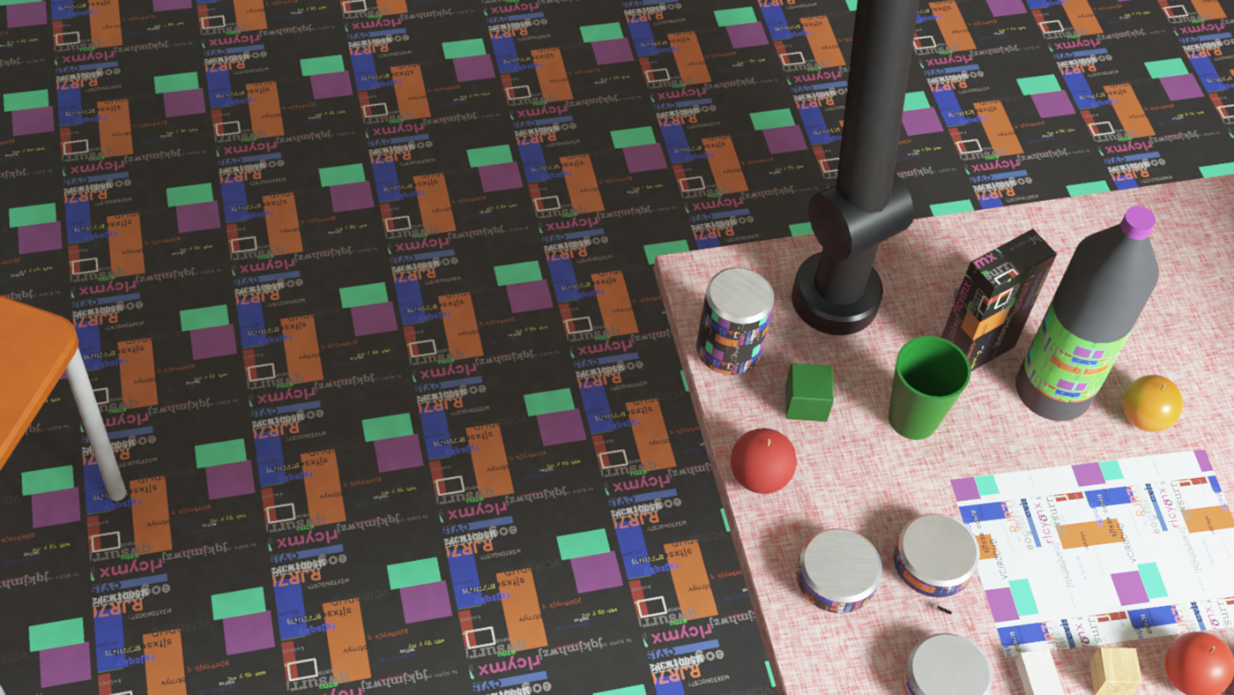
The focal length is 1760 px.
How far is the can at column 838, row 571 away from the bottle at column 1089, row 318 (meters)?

0.37 meters

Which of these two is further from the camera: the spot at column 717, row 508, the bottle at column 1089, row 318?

The spot at column 717, row 508

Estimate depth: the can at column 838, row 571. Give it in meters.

1.80 meters

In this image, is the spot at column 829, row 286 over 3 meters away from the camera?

No

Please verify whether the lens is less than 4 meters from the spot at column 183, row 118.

Yes

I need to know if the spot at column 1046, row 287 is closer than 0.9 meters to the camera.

No

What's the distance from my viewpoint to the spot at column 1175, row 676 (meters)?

1.76 meters

